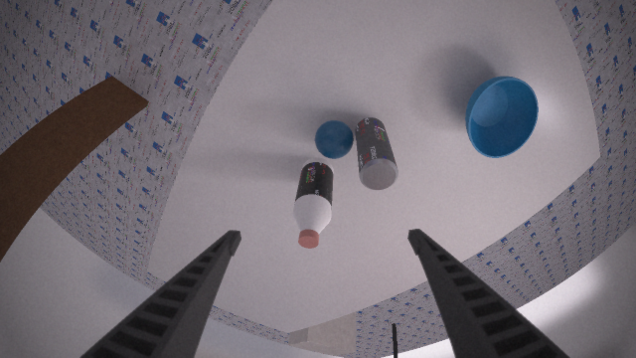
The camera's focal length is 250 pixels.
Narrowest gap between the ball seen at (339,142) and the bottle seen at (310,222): 3.2 cm
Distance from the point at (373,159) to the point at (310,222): 13.1 cm
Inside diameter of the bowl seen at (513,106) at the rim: 14.0 cm
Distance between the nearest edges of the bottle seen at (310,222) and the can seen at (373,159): 7.4 cm
